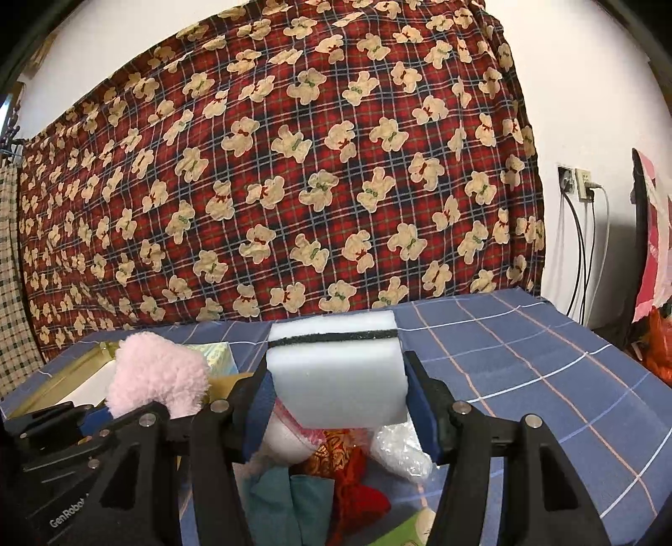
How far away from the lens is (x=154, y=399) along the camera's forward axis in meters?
0.113

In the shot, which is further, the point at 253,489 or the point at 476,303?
the point at 476,303

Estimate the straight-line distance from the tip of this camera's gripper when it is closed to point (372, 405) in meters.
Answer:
0.034

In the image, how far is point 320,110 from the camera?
1.273 feet

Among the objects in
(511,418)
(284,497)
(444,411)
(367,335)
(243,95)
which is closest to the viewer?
(444,411)

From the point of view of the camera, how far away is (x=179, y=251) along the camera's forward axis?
44.1 centimetres

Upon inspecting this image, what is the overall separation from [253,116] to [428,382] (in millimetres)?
482

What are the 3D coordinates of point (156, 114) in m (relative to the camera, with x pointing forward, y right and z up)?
(0.362, -0.404, 0.386)

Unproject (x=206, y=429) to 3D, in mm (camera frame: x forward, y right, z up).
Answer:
(61, -40, -42)

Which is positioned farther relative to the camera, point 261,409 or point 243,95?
point 243,95

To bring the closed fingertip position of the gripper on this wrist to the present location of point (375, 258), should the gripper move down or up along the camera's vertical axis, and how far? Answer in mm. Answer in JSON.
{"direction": "up", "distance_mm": 94}

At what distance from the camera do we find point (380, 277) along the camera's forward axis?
1.614ft

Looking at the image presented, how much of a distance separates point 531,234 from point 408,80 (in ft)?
1.340

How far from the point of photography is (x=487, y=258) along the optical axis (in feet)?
1.572

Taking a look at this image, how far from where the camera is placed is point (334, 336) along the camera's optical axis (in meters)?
0.100

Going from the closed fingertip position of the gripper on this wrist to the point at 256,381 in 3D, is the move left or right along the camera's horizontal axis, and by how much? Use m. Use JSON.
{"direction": "left", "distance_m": 0.033}

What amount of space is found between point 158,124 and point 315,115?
354 millimetres

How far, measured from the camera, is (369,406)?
0.330 ft

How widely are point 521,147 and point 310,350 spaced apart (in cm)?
57.4

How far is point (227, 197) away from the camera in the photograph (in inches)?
16.50

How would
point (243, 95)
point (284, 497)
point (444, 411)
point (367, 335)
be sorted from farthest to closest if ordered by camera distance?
point (243, 95) > point (284, 497) > point (367, 335) > point (444, 411)

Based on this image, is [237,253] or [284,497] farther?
[237,253]

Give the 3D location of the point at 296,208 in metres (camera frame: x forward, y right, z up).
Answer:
(0.439, -0.075, 0.142)

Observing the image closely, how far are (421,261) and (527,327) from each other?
23.5 cm

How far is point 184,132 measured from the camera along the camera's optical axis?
0.369 metres

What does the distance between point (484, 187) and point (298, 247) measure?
15.38 inches

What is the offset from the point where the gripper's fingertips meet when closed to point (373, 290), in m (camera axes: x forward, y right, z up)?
(0.371, 0.066, 0.034)
